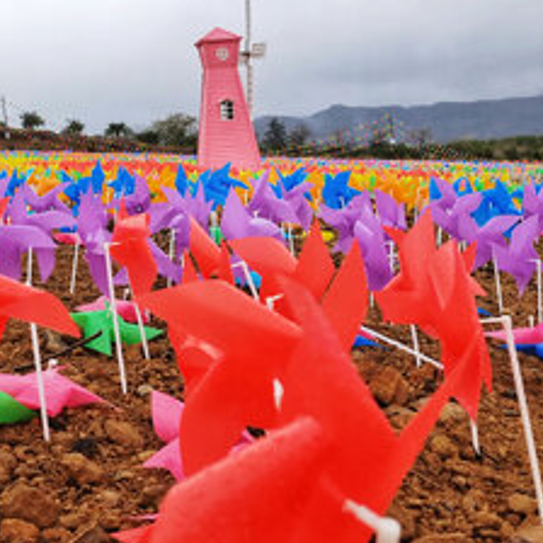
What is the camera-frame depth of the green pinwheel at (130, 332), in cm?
230.3
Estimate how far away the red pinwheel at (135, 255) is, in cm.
192.2
